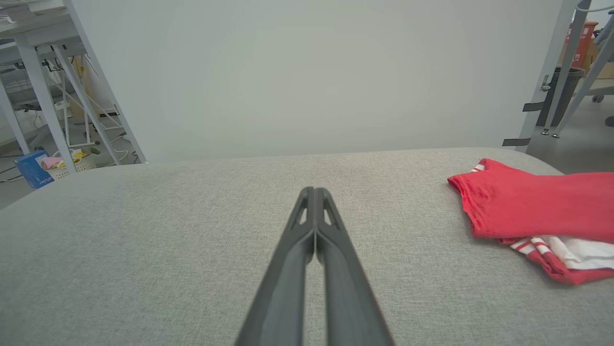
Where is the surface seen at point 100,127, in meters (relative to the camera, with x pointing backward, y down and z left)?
(-1.312, -0.257, 1.174)

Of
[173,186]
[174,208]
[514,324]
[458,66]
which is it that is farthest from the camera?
[458,66]

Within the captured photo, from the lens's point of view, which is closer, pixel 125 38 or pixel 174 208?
pixel 174 208

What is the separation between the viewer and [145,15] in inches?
22.80

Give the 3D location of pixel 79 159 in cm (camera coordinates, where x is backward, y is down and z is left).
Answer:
(-127.3, -7.1, 126.5)

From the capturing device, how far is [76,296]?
0.24 m

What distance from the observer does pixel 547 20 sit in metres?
0.46

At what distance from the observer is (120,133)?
222.3cm

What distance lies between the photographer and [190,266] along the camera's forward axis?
0.835ft

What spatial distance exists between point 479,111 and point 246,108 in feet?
2.02

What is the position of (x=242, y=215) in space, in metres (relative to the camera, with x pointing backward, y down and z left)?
(-0.319, 0.058, 0.086)

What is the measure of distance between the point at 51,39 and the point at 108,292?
3.514ft

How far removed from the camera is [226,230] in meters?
0.29

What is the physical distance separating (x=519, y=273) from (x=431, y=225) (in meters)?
0.09

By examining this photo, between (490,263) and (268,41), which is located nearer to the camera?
(490,263)

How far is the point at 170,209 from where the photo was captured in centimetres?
34.8

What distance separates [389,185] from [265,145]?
1.522 feet

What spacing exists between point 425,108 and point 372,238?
47.0cm

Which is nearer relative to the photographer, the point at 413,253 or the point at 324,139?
the point at 413,253

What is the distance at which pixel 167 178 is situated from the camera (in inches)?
17.43

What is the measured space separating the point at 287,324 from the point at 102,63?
3.047 feet

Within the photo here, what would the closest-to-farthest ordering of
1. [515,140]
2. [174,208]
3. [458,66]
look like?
[174,208] < [458,66] < [515,140]

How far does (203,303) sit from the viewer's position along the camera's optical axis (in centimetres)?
21.7
